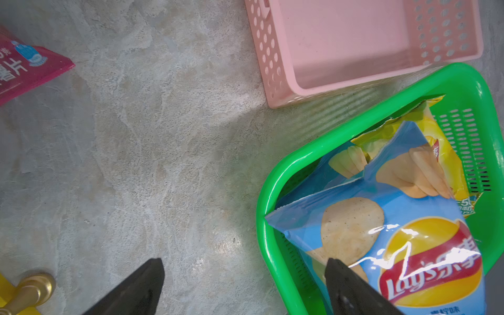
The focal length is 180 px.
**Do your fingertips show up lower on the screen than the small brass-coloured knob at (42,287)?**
No.

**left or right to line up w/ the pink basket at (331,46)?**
Right.

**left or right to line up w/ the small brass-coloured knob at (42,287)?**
Left.

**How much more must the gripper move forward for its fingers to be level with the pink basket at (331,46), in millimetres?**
Looks like 265 millimetres.

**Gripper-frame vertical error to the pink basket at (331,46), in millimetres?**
It's 116 millimetres up in the gripper's frame.

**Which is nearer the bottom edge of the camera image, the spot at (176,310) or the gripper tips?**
The spot at (176,310) is nearer the bottom of the camera image than the gripper tips.

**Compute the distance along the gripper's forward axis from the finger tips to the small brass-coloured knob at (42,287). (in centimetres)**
Approximately 4.5 centimetres.

